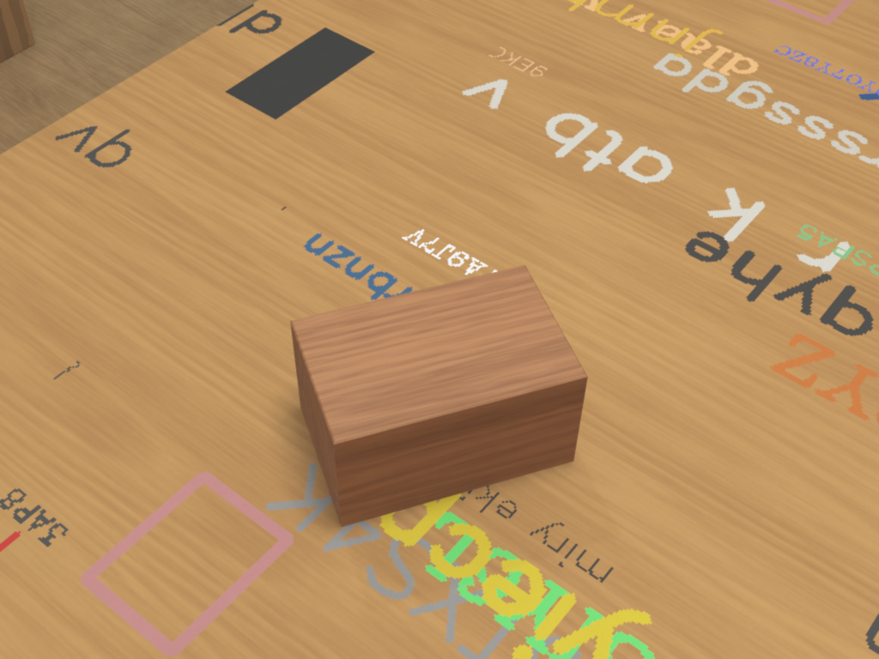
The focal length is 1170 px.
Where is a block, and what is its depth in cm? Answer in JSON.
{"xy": [437, 392], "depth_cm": 22.1}
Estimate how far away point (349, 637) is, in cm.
21.7
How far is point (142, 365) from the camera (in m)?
0.261
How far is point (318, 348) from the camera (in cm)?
22.8
